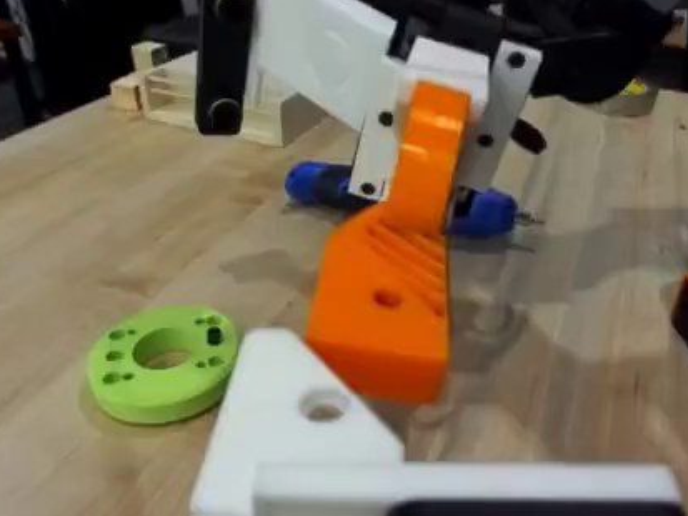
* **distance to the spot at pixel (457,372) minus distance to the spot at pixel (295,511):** 283 mm
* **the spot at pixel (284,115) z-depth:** 652 mm
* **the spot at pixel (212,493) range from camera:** 116 mm
